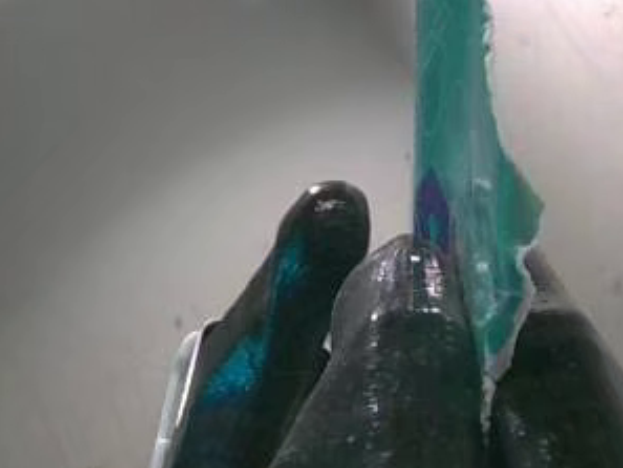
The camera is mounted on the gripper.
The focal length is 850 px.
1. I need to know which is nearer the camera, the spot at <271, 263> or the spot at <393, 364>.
the spot at <393, 364>
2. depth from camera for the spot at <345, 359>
69mm
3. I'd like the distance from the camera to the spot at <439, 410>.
62mm
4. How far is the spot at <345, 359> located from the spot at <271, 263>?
69mm
